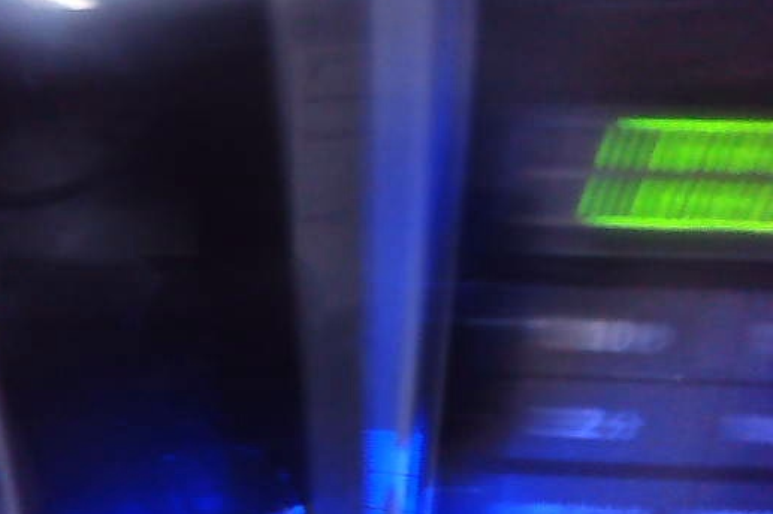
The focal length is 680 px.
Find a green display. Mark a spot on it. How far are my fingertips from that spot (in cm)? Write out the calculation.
Where the fingertips would meet: pixel (239, 496), depth ≈ 9.6 cm
Green display: pixel (676, 175), depth ≈ 8.4 cm
Ahead = object depth − fingertip depth = 8.4 − 9.6 = -1.2 cm
Right of the fingertips ≈ 5.5 cm
Down from the fingertips ≈ -4.4 cm
Distance = √(ahead² + right² + down²) = √((-1.2)² + 5.5² + (-4.4)²) = 7.1 cm
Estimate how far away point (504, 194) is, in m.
0.09
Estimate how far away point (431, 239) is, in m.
0.09
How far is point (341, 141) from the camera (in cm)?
8.4
